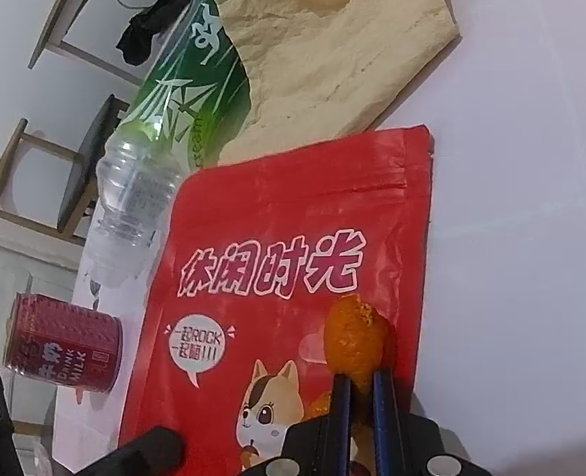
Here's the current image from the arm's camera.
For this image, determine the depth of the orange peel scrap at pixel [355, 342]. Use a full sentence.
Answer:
Along the camera's viewing axis, the orange peel scrap at pixel [355, 342] is 0.116 m out.
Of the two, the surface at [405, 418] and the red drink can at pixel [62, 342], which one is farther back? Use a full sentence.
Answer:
As for the surface at [405, 418] and the red drink can at pixel [62, 342], the farther away is the red drink can at pixel [62, 342].
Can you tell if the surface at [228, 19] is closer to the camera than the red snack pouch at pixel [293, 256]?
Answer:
no
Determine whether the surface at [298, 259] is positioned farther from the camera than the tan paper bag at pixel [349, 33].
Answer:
no
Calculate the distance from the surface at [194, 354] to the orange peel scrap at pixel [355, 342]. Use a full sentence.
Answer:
In the real scene, the surface at [194, 354] and the orange peel scrap at pixel [355, 342] are separated by 0.089 m, point to point.
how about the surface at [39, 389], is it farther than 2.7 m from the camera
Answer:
no
